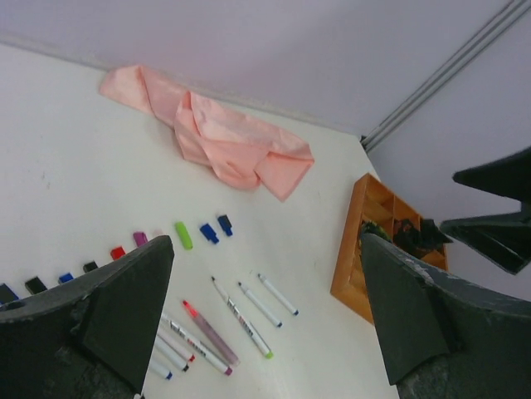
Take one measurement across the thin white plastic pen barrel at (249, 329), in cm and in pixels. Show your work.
Real size ~ 13.2 cm
Edges: (211, 279), (271, 357)
Apparent size = sqrt((271 - 211)**2 + (357 - 279)**2) = 98 px
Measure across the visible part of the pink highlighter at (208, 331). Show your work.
Real size ~ 10.4 cm
Edges: (183, 301), (236, 364)
Apparent size = sqrt((236 - 183)**2 + (364 - 301)**2) = 82 px
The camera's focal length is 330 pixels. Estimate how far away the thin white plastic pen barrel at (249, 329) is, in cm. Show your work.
Depth = focal length * real size / apparent size = 330 * 13.2 / 98 = 44.4 cm
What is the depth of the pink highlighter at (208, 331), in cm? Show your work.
Depth = focal length * real size / apparent size = 330 * 10.4 / 82 = 41.9 cm
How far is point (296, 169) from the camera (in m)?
0.710
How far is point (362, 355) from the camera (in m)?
0.524
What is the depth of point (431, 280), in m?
0.090
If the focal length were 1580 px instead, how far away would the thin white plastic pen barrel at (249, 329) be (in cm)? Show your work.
Depth = focal length * real size / apparent size = 1580 * 13.2 / 98 = 212.8 cm
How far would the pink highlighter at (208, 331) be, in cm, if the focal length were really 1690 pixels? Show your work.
Depth = focal length * real size / apparent size = 1690 * 10.4 / 82 = 214.3 cm
